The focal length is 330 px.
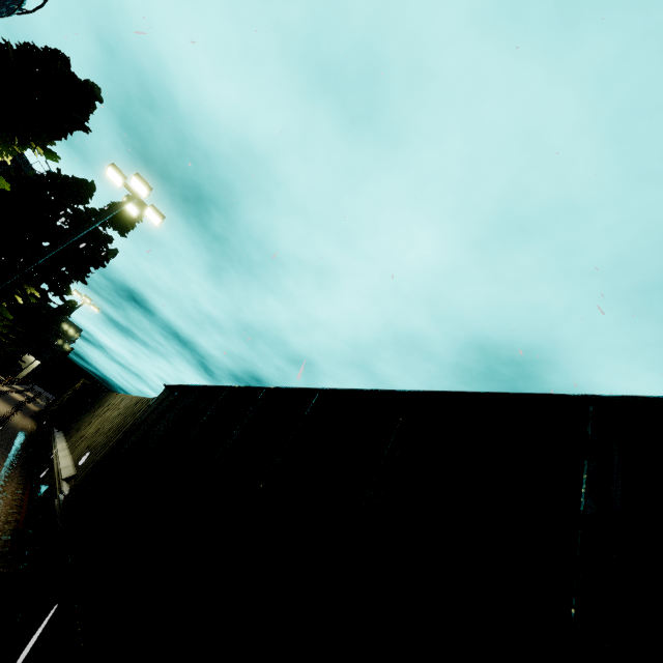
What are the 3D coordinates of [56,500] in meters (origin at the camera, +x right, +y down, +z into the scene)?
(-5.66, 3.48, 6.82)

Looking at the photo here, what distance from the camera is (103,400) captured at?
15125 mm

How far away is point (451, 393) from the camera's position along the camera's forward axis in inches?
92.8

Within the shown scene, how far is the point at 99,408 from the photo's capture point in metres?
13.9

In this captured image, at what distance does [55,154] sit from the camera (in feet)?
32.4

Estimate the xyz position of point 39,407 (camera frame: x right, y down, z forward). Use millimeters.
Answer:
(-41895, 10939, 47625)

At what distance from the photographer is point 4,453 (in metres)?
14.4

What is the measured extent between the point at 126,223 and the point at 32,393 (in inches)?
2560

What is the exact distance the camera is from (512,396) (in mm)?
2045

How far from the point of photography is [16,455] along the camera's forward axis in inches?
600

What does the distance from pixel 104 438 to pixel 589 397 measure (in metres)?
11.4

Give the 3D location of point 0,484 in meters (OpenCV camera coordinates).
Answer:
(-10.79, 4.98, 10.80)

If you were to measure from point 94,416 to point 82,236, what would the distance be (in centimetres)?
2129

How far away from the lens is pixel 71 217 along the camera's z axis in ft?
88.7

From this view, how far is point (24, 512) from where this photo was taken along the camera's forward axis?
9367 millimetres
